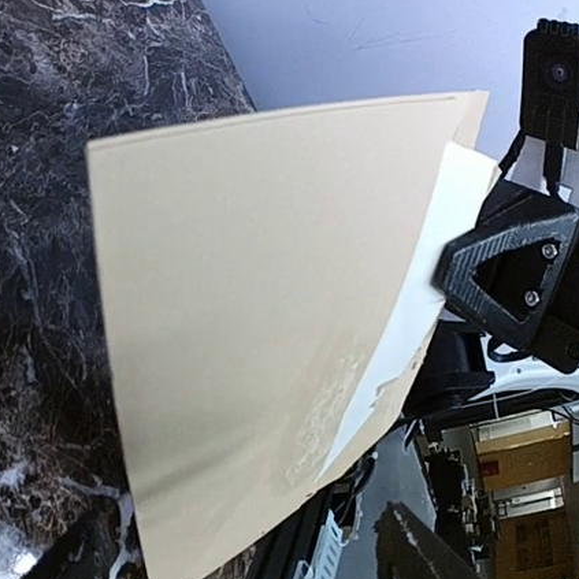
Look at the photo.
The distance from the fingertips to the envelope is 6 centimetres.
